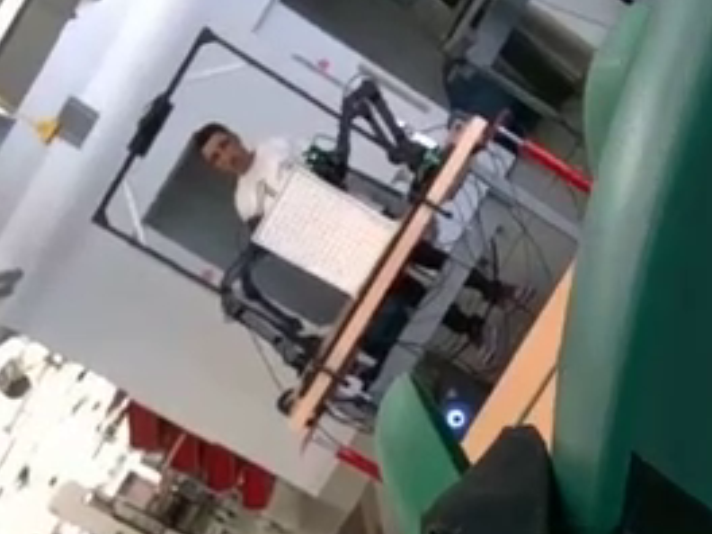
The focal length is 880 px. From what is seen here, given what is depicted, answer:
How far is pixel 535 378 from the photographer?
3.559 ft

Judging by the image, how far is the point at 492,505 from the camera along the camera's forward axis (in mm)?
80

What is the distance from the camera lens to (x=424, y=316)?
3245 mm

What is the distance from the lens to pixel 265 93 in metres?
3.636

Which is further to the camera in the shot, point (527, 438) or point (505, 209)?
point (505, 209)

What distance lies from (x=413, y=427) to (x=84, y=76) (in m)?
5.327

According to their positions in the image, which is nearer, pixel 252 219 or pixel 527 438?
pixel 527 438

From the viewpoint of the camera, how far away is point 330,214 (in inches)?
127.73

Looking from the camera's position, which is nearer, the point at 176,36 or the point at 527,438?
the point at 527,438

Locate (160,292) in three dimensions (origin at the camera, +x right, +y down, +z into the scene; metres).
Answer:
(-1.156, 0.164, 5.421)

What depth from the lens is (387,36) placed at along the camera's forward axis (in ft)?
16.764

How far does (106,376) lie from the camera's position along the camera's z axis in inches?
219.47

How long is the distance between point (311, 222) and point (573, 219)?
38.90 inches

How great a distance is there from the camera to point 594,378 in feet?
0.267

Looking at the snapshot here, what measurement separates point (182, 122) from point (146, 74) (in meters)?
1.791

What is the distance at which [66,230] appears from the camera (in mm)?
5430

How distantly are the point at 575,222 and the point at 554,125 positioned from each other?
39.4 centimetres

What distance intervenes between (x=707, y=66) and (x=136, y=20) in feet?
18.126

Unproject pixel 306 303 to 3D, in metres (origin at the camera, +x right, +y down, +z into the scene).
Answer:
(-0.185, 0.148, 3.485)

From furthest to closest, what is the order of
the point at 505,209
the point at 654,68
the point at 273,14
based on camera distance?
the point at 273,14 → the point at 505,209 → the point at 654,68

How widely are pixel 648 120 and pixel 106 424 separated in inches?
221.37

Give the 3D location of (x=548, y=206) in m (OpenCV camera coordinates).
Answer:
(0.741, -0.230, 3.295)

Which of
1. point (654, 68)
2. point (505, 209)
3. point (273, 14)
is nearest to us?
point (654, 68)
